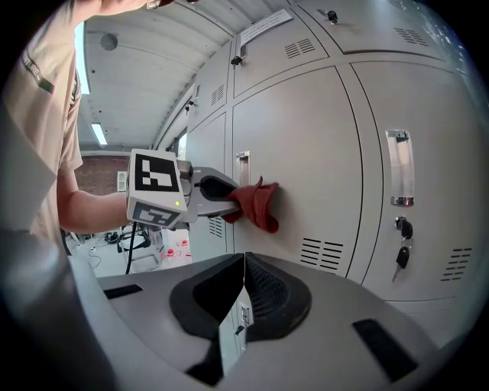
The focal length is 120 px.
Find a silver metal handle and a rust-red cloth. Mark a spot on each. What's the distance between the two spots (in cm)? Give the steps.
Silver metal handle: pixel (243, 156), depth ≈ 25.8 cm
Rust-red cloth: pixel (254, 198), depth ≈ 18.1 cm
Gap in the image plane ≈ 9.6 cm
Depth gap = 25.8 − 18.1 = 7.7 cm
Total distance = √(gap in the image plane² + depth gap²) = √(9.6² + 7.7²) = 12.3 cm
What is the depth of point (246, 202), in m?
0.191
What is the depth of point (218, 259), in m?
0.091
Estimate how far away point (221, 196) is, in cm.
24.4
